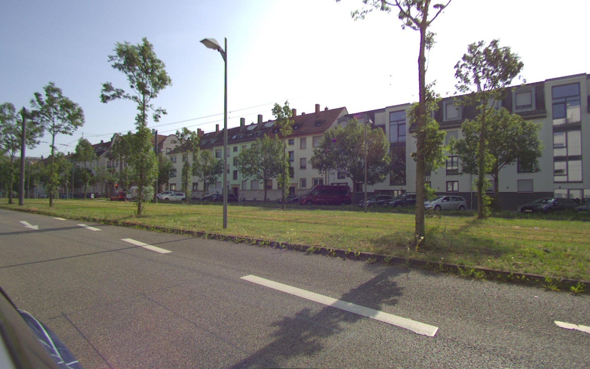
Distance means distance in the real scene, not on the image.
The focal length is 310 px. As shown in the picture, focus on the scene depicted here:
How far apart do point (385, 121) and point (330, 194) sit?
13.3 m

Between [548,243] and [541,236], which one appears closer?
[548,243]

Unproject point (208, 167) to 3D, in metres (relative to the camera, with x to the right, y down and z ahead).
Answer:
(-13.77, -2.63, 51.59)

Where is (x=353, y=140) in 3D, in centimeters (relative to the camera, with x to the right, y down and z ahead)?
(630, -420, 3058)

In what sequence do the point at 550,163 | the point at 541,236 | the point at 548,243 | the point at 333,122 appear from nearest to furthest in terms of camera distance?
the point at 548,243, the point at 541,236, the point at 550,163, the point at 333,122

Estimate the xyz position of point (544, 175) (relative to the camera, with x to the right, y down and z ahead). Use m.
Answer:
(25.04, -0.80, 30.21)

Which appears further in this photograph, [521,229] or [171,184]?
[171,184]

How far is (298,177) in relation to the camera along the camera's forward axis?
4819 cm

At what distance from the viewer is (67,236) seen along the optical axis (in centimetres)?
1010

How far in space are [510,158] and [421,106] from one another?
70.8ft

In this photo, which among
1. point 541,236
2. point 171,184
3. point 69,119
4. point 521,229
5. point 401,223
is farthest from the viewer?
point 171,184

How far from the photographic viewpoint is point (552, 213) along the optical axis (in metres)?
20.8

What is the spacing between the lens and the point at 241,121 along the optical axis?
2428 inches

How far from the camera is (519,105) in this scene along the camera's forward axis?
32154 mm

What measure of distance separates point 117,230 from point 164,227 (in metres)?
1.91

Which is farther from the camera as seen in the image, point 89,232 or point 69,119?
point 69,119

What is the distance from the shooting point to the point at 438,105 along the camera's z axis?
268 inches

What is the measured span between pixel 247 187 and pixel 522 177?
39.3 meters

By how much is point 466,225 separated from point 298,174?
36.9 m

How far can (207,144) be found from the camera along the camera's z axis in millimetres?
64226

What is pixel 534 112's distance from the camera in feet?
101

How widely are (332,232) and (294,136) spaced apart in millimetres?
40023

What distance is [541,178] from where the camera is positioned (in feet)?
99.6
